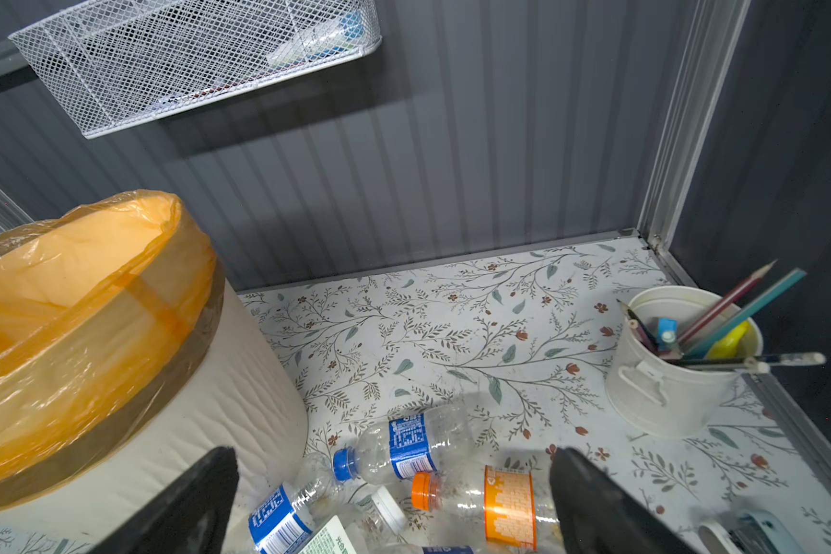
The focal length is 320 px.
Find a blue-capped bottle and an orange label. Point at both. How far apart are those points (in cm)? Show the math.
Blue-capped bottle: at (265, 540), depth ≈ 30.7 cm
Orange label: at (509, 486), depth ≈ 28.2 cm
Gap across the image ≈ 23.1 cm
Depth gap = 30.7 - 28.2 = 2.5 cm
Straight-line distance = √(gap across the image² + depth gap²) = √(23.1² + 2.5²) = 23.2 cm
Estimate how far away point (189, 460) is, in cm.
27.2
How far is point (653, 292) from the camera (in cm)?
32.3
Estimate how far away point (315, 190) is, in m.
0.577
